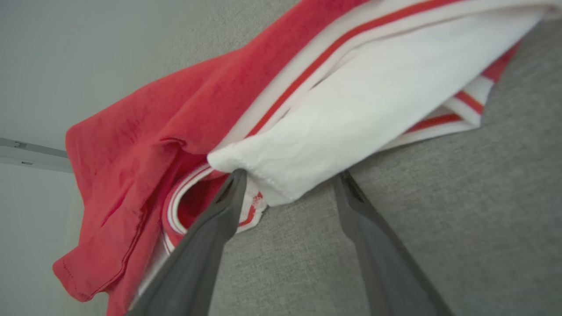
The distance from the camera to the spot at (123, 123) is 18.9 centimetres.
The spot at (393, 220) is at a depth of 9.3 centimetres.
The scene depth at the spot at (432, 54) is 7.5 centimetres.
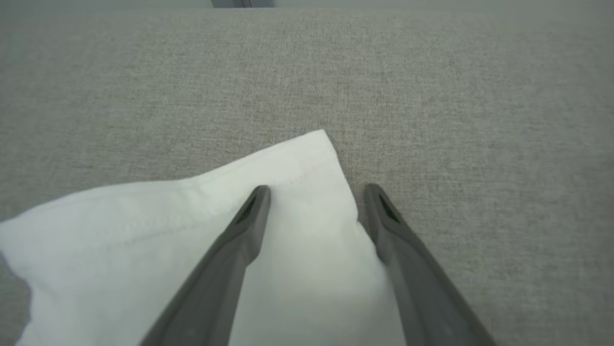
The distance from the camera to the spot at (43, 132) is 11.1 centimetres.
The spot at (305, 78) is at a depth of 11.8 centimetres.
The scene depth at the spot at (258, 238) is 8.4 centimetres.
